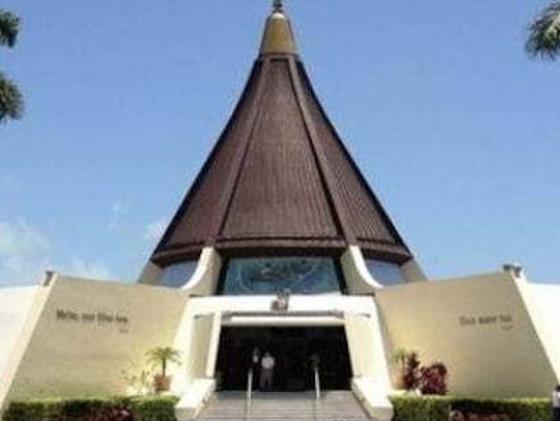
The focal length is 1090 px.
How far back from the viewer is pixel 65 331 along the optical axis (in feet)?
135

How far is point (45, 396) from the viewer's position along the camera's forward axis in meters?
39.7

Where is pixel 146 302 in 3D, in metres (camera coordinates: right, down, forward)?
(-5.48, 3.80, 44.75)

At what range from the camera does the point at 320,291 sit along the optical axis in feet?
165

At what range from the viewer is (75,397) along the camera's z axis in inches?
1551

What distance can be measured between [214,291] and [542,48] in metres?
29.9

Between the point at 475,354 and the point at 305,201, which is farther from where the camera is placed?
the point at 305,201

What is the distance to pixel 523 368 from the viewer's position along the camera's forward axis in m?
39.6

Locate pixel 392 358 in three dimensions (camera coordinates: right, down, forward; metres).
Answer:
(4.49, 5.92, 44.15)

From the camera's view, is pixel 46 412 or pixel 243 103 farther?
pixel 243 103

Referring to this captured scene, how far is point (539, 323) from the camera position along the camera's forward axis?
39.4 m

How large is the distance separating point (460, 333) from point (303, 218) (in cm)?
1207

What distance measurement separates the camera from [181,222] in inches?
2181

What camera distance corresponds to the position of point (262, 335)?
156 ft

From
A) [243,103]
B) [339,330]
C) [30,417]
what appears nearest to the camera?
[30,417]

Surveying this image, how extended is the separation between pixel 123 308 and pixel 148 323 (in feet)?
5.34

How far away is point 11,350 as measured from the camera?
3996 centimetres

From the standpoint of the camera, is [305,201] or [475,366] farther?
[305,201]

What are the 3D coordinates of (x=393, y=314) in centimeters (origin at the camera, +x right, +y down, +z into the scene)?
(467, 430, 4540)

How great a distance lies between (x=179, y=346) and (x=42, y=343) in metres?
7.22

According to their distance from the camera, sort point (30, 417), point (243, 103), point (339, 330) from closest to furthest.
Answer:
point (30, 417) → point (339, 330) → point (243, 103)

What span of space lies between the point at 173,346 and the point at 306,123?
17.3 metres

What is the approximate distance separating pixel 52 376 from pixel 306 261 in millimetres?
15200
